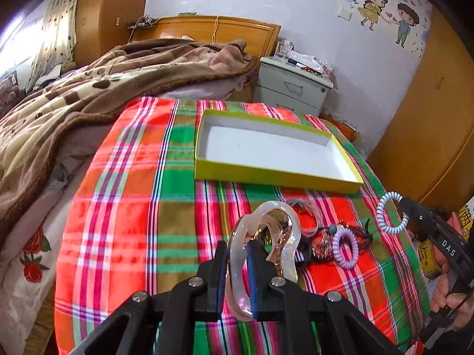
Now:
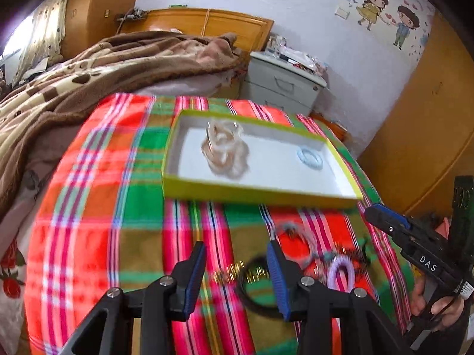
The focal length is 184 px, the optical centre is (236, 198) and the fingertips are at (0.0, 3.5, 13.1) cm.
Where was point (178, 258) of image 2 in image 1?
[208, 224]
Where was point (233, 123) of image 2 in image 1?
[248, 121]
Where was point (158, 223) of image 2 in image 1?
[191, 197]
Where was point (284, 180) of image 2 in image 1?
[294, 167]
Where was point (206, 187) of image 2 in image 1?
[231, 167]
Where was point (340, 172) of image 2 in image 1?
[342, 161]
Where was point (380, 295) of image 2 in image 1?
[384, 270]
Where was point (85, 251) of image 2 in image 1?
[126, 220]
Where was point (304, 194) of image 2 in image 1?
[311, 176]
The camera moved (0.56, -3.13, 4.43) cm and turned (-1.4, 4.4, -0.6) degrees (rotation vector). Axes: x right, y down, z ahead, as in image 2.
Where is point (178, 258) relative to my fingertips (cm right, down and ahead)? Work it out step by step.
Same point in image 1: (208, 224)
Lens distortion: too large to triangulate
Depth ≈ 15.3 cm
Right of the camera ≈ -5.2 cm
Down from the camera ≈ 5.4 cm
From the fingertips = (right, down, depth) - fingertips = (-5.2, 5.4, 15.3) - (0.0, 3.5, 13.1) = (-5.2, 1.9, 2.2) cm
Between the fingers? no
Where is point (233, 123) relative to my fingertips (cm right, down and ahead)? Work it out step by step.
Same point in image 1: (248, 121)
Lens distortion: small
With the camera's turn undone = (248, 121) rotated by (1.4, -4.4, 0.6) degrees = (235, 116)
Shift in y = 116 - 123 = -7 px, too small to triangulate
Depth ≈ 25.0 cm
Right of the camera ≈ -0.4 cm
Down from the camera ≈ -10.9 cm
From the fingertips = (right, down, depth) - fingertips = (-0.4, -10.9, 25.0) - (0.0, 3.5, 13.1) = (-0.4, -14.4, 11.9) cm
Between the fingers? no
